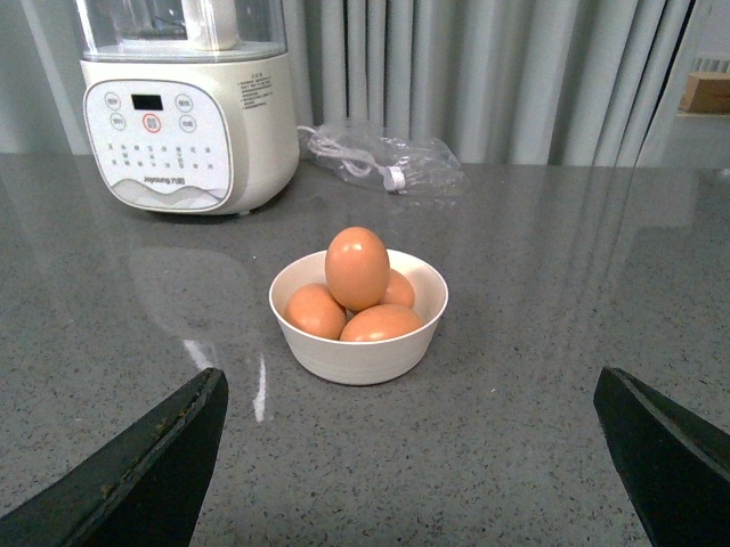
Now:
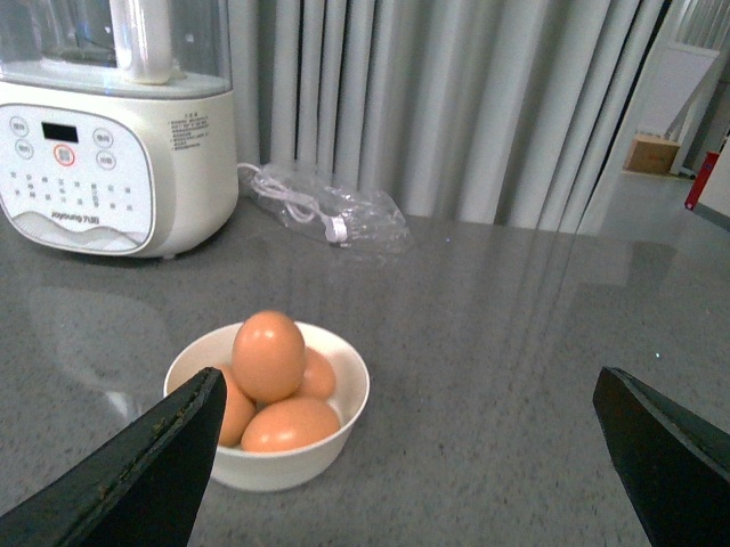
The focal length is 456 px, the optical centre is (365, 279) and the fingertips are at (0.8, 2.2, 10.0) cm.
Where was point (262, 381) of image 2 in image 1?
[354, 289]
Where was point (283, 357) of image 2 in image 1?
[371, 266]
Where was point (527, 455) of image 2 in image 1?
[599, 353]
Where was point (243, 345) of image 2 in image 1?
[334, 259]
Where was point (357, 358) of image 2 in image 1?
[434, 272]
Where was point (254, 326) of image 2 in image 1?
[343, 241]
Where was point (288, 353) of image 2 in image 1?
[376, 263]
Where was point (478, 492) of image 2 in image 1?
[555, 382]
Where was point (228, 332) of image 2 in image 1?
[315, 257]
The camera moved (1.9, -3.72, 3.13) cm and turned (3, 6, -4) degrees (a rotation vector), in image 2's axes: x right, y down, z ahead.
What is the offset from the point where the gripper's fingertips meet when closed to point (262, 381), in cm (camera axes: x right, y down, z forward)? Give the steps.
Same point in image 1: (354, 289)
Lens distortion: small
Corrected for the turn = (354, 289) rotated by (-3, -6, 4) degrees = (304, 311)
Parallax in y = 311 - 381 = -70 px
Pixels from centre = 311 - 279 = 32 px
Depth = (focal length * move down - pixels from centre * move ahead) / parallax = (456 * (-3.72) - 32 * 3.13) / (-70) = (-1696.32 - 100.16) / (-70) = -1796.48 / (-70) = 25.7 cm
Right of the camera = (x - centre x) * depth / focal length = (262 - 365) * 25.7 / 456 = -5.8 cm
Down from the camera = (y - centre y) * depth / focal length = (381 - 279) * 25.7 / 456 = 5.7 cm
From the fingertips = (right, down, depth) - fingertips = (-5.8, 5.7, 25.7) - (0.8, 2.2, 10.0) = (-6.6, 3.5, 15.7) cm
Between the fingers? no
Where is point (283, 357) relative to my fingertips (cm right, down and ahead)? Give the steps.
Same point in image 1: (371, 266)
Lens distortion: small
Corrected for the turn = (371, 266) rotated by (-3, -6, 4) degrees = (323, 289)
Parallax in y = 289 - 357 = -68 px
Pixels from centre = 289 - 279 = 10 px
Depth = (focal length * move down - pixels from centre * move ahead) / parallax = (456 * (-3.72) - 10 * 3.13) / (-68) = (-1696.32 - 31.3) / (-68) = -1727.62 / (-68) = 25.4 cm
Right of the camera = (x - centre x) * depth / focal length = (283 - 365) * 25.4 / 456 = -4.6 cm
Down from the camera = (y - centre y) * depth / focal length = (357 - 279) * 25.4 / 456 = 4.3 cm
From the fingertips = (right, down, depth) - fingertips = (-4.6, 4.3, 25.4) - (0.8, 2.2, 10.0) = (-5.4, 2.1, 15.4) cm
Between the fingers? no
